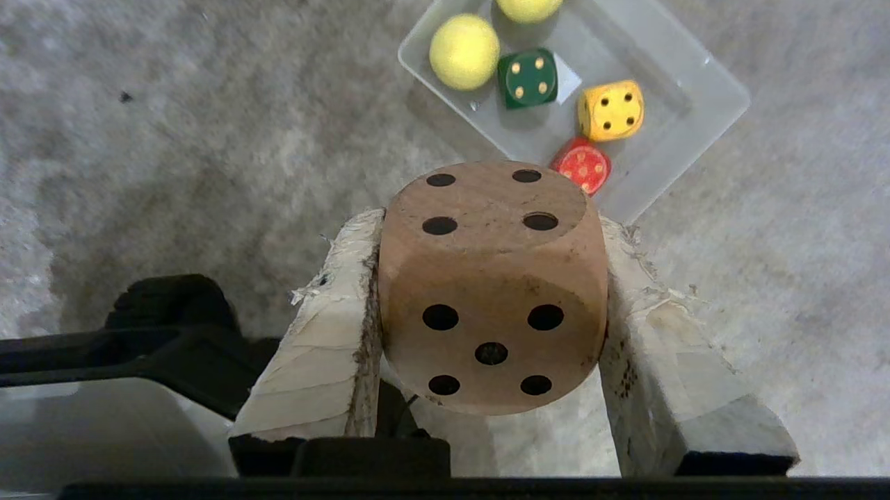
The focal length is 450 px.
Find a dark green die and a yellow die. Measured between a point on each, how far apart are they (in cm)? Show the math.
Dark green die: at (526, 68), depth ≈ 40.1 cm
Yellow die: at (610, 103), depth ≈ 40.6 cm
Difference across the image ≈ 8.3 cm
Depth difference = 40.6 - 40.1 = 0.5 cm
Straight-line distance = sqrt(difference across the image^2 + depth difference^2) = sqrt(8.3^2 + 0.5^2) = 8.3 cm
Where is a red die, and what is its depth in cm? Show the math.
Position in the image: (582, 164)
Edges: (562, 148), (606, 180)
Size in pixels = sqrt((606 - 562)^2 + (180 - 148)^2) = 54 px
Actual size ≈ 5.1 cm
Depth = focal length * actual size / size in pixels = 450 * 5.1 / 54 = 42.5 cm
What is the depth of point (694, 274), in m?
0.505
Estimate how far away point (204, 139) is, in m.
0.484
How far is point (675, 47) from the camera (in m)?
0.393
